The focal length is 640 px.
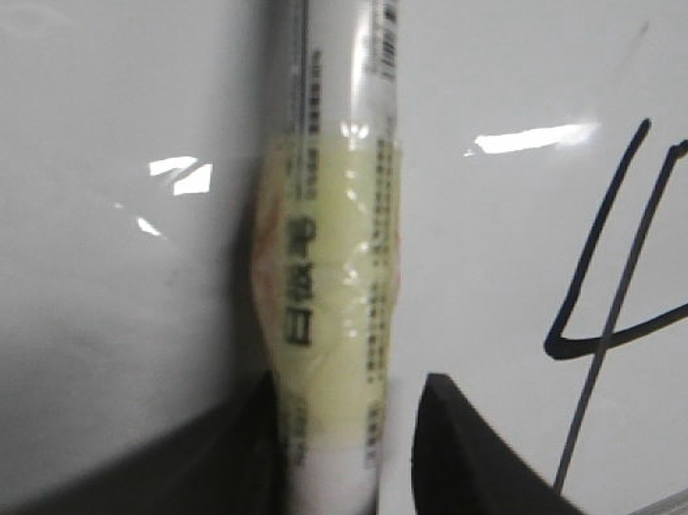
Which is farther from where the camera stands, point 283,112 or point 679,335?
point 679,335

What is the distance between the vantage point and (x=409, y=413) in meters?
0.125

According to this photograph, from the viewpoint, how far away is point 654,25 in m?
0.121

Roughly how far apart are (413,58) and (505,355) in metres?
0.062

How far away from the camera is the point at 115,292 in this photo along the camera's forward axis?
91 mm

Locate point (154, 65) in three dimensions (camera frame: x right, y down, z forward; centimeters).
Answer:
(-2.6, -2.6, 8.8)

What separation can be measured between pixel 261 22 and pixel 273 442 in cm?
5.8

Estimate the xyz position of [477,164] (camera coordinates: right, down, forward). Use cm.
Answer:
(2.4, -1.7, 11.4)

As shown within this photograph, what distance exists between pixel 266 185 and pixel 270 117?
0.013 metres

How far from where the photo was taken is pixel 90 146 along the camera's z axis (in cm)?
8.7

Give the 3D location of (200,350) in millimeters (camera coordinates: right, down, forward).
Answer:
(-22, 14, 99)

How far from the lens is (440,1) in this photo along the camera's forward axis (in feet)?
0.335

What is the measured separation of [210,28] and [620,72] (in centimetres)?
7.8

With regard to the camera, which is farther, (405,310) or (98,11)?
(405,310)

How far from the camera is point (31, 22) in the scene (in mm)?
81

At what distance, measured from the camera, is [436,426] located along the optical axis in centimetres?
9.7

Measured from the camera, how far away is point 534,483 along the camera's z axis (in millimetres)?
81

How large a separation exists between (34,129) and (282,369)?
0.045m

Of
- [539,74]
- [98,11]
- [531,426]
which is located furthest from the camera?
[531,426]

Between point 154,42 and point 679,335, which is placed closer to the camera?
point 154,42

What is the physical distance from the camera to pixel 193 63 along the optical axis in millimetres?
89

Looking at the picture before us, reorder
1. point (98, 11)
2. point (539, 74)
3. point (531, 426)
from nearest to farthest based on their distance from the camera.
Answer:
point (98, 11)
point (539, 74)
point (531, 426)
